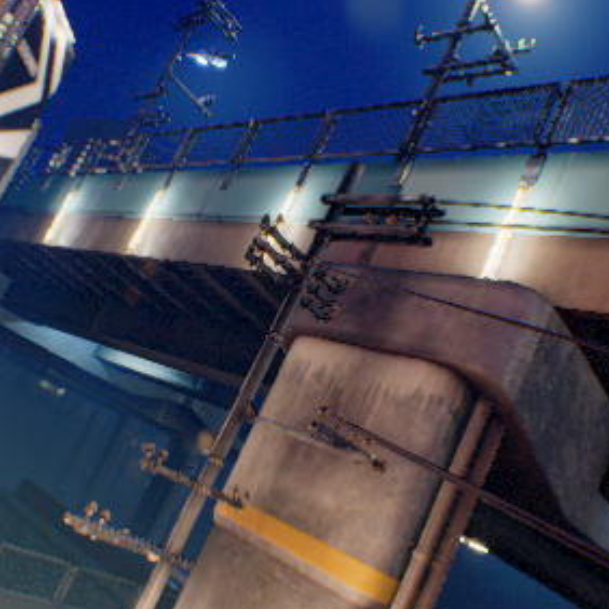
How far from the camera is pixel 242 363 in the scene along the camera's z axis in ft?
60.1

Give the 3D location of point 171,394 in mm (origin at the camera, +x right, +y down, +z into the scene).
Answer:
(-7410, 4995, 37134)

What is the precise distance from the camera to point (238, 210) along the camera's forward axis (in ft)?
51.2

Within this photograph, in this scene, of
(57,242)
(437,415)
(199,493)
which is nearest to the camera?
(199,493)

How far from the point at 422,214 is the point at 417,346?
6.67ft

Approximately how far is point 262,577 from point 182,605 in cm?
156

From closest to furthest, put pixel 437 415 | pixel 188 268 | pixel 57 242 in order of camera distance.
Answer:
pixel 437 415, pixel 188 268, pixel 57 242

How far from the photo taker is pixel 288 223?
14.3 m

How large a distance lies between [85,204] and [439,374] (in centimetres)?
1472

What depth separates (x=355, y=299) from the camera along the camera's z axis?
36.0 feet

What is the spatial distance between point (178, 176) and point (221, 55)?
7961 millimetres

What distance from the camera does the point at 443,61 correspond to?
48.6 ft

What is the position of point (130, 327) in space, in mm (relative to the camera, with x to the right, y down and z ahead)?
(-5854, 802, 22510)

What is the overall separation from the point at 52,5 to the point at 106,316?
33.8ft

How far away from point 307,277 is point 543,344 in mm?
3316

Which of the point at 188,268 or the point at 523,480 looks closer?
the point at 523,480

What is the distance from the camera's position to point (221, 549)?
1020 cm

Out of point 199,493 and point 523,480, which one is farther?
point 523,480

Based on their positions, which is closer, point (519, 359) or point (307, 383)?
point (519, 359)

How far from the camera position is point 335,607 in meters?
8.69

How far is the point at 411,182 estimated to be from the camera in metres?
12.7

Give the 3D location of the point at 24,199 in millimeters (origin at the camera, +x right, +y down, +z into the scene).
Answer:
(-10088, -3700, 24164)

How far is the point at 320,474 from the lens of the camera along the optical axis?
977 centimetres
